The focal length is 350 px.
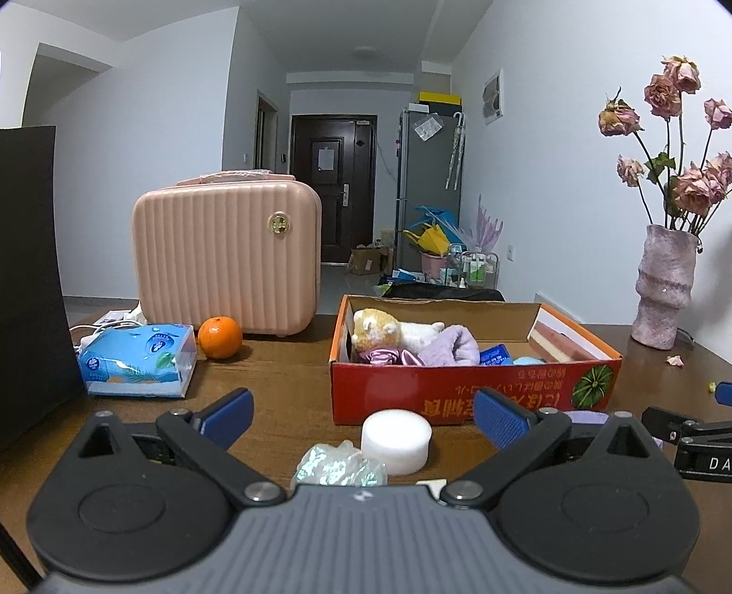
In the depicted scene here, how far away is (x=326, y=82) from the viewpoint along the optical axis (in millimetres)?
3920

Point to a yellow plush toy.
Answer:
(374, 330)

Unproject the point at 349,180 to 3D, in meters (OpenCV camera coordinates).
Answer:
(-0.222, -1.587, 4.528)

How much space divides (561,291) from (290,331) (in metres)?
1.219

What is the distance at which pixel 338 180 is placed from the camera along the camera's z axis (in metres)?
4.526

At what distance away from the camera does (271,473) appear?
25.1 centimetres

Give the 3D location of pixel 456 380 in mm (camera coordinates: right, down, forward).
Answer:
(83, 76, 303)

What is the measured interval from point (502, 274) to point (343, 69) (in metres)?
3.516

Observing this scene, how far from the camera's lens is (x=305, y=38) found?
9.207ft

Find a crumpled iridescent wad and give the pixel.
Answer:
(337, 467)

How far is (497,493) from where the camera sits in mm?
59

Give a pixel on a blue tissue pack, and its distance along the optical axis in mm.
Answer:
(137,360), 316 mm

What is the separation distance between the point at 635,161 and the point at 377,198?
4279 millimetres

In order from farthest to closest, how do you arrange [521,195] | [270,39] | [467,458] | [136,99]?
1. [270,39]
2. [136,99]
3. [521,195]
4. [467,458]

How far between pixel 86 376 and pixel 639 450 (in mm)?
459

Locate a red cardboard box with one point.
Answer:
[460, 394]

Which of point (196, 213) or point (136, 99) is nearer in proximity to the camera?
point (196, 213)

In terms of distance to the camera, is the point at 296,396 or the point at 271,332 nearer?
the point at 296,396

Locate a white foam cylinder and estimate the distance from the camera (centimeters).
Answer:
(396, 441), 25.7 centimeters

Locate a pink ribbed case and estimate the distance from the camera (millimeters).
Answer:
[228, 256], 465 millimeters

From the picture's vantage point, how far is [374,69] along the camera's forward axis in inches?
145.45

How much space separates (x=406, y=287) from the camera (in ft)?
4.254

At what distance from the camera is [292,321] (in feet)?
1.627
